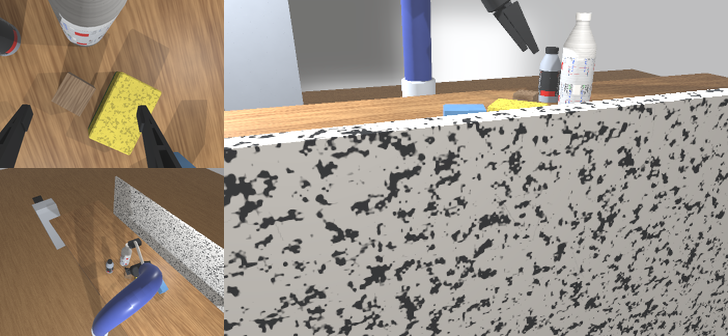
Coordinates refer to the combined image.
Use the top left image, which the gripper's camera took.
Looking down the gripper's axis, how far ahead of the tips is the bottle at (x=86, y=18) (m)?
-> 0.025 meters.
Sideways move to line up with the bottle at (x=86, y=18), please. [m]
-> 0.003 meters right.
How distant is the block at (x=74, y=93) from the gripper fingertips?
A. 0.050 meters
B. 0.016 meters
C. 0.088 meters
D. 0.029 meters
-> C. 0.088 meters
